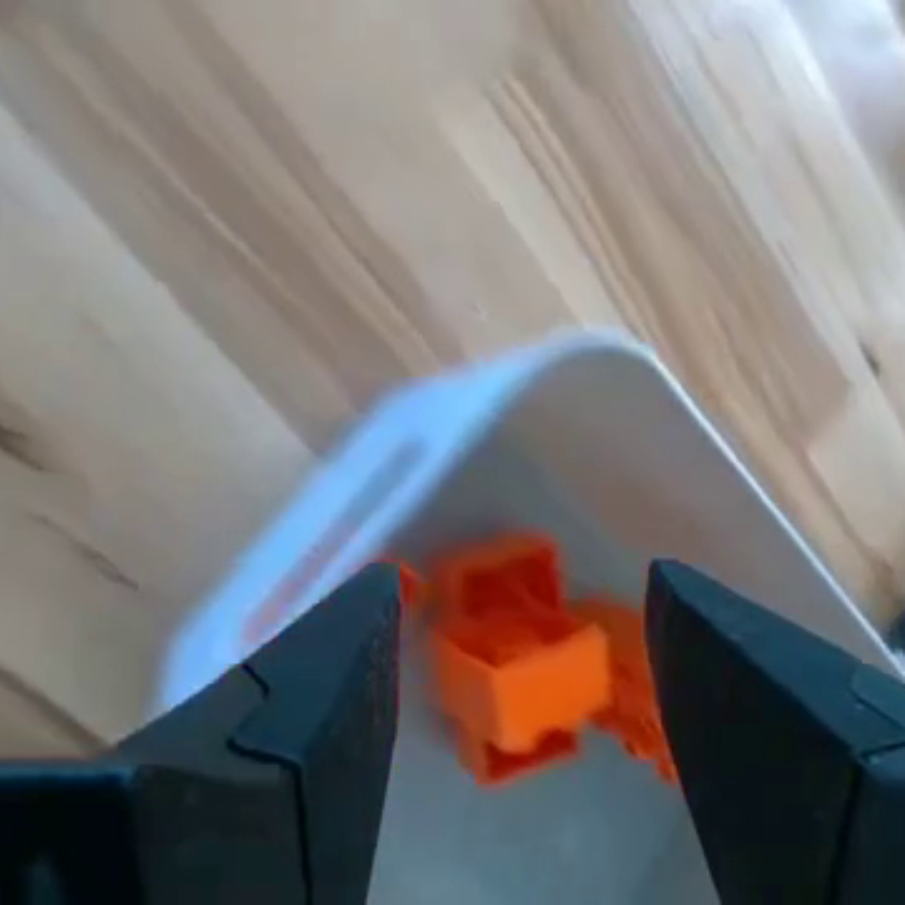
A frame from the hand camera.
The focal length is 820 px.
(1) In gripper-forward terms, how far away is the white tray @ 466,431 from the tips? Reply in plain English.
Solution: Depth-wise, along the approach, the white tray @ 466,431 lies in front of the fingers by 47 mm.
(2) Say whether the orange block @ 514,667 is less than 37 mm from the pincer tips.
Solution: nope
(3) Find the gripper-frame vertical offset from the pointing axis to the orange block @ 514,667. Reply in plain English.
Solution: The up/down move of the end effector in its own frame that lines it up with the orange block @ 514,667 is 57 mm down.
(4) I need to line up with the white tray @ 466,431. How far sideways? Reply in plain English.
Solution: The lateral move that lines the hand up with the white tray @ 466,431 is 9 mm to the left.
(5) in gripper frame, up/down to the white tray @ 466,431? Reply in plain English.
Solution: For the arm to point straight at the white tray @ 466,431, its up/down shift in the gripper's own frame is 7 mm up.
